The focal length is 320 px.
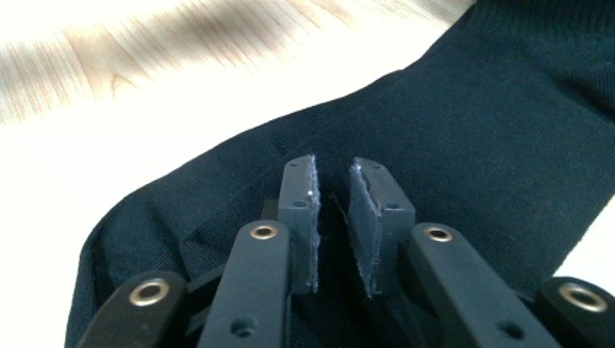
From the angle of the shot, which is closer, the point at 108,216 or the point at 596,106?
the point at 108,216

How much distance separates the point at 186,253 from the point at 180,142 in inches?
2.21

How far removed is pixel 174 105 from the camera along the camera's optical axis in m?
0.143

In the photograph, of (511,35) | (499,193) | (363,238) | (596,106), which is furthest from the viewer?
(511,35)

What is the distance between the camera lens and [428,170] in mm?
110

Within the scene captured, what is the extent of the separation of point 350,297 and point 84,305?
7.7cm

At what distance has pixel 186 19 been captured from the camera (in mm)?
175

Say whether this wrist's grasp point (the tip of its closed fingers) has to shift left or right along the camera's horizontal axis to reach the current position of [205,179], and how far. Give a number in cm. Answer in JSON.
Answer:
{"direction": "left", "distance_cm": 4.3}

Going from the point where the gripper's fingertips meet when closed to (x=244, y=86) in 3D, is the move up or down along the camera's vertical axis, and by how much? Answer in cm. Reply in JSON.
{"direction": "up", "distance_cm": 4.8}

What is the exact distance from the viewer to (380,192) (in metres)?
0.078

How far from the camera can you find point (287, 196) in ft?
0.251

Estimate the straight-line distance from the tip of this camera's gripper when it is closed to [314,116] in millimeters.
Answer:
34

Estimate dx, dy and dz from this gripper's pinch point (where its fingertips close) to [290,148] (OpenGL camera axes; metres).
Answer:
(-0.015, 0.016, -0.003)

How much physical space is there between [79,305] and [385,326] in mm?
90

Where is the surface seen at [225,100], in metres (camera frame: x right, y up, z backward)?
(-0.037, 0.033, -0.144)

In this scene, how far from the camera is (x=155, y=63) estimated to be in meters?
0.158

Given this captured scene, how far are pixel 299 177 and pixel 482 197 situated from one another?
0.062 metres

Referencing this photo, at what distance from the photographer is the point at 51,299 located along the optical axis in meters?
0.102

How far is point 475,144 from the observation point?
117 mm

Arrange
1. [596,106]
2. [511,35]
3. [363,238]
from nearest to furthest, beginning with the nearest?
[363,238] → [596,106] → [511,35]

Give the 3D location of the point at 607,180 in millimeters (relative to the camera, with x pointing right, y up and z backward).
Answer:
(114, -3, -119)

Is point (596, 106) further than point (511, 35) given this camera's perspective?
No

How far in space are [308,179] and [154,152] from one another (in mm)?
79

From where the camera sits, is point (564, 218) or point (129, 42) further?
point (129, 42)

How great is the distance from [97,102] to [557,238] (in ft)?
0.621

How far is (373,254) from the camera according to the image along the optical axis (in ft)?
0.244

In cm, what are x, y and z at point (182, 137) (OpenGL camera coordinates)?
(-5.3, 1.6, -13.4)
